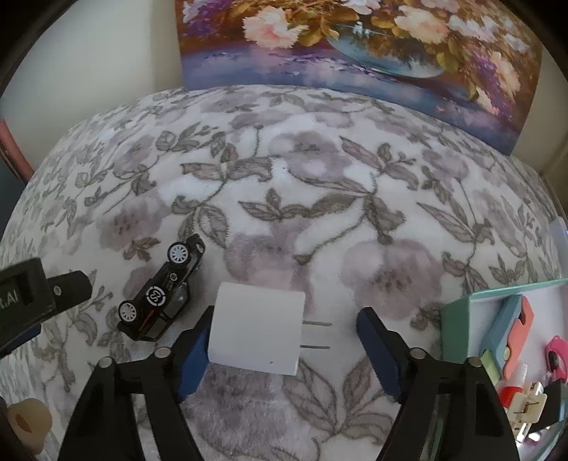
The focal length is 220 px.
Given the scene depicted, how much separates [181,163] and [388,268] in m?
0.192

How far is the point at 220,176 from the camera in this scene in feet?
0.533

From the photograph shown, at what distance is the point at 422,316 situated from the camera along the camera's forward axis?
11.4 centimetres

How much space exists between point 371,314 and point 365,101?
0.876ft

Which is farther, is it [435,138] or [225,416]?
[435,138]

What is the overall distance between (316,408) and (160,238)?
0.150 m

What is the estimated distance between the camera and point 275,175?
16.2 cm

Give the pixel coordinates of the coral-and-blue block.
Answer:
(511, 330)

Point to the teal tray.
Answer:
[458, 312]

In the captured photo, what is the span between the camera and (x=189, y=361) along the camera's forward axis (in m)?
0.070

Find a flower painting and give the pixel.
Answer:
[355, 46]

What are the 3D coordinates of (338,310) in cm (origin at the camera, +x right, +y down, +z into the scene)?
(2.9, 3.4, 11.8)

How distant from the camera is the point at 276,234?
139 mm

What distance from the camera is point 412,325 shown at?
11.2cm

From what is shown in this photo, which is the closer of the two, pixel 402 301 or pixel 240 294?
pixel 240 294

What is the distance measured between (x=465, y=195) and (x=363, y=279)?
0.153 meters

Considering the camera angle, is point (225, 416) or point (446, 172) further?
point (446, 172)

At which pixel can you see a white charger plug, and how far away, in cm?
[257, 333], 9.0 cm

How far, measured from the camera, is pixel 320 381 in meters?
0.101

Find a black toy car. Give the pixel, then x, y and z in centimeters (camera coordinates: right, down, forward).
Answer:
(162, 289), at (-6.3, 2.0, 9.5)

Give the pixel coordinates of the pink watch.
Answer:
(557, 351)

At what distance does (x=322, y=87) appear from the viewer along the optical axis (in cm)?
24.0

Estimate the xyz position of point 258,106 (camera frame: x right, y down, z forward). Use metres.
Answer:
(-0.035, -0.167, 0.214)
